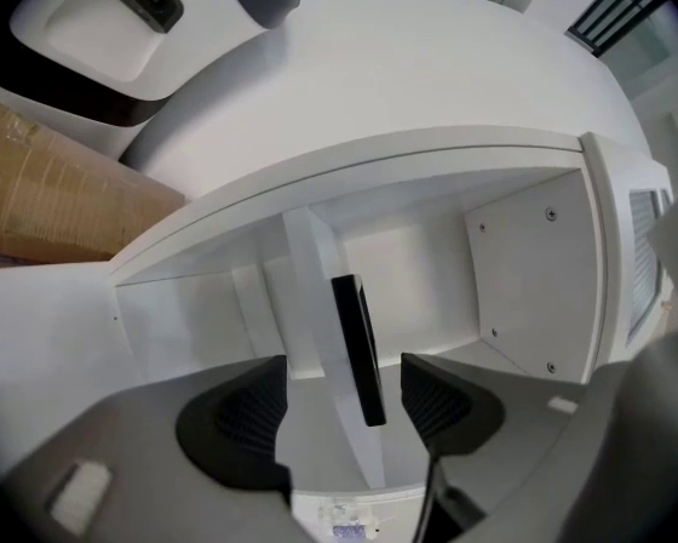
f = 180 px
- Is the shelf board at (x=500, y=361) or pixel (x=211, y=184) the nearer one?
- The shelf board at (x=500, y=361).
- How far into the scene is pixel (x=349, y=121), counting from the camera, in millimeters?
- 318 millimeters.
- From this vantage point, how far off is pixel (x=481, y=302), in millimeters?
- 285 millimeters.
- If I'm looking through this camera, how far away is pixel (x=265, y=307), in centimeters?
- 35.3 centimeters.
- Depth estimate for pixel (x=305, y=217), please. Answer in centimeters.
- 9.5 centimeters.
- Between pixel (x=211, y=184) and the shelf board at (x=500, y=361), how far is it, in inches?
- 27.3 inches.
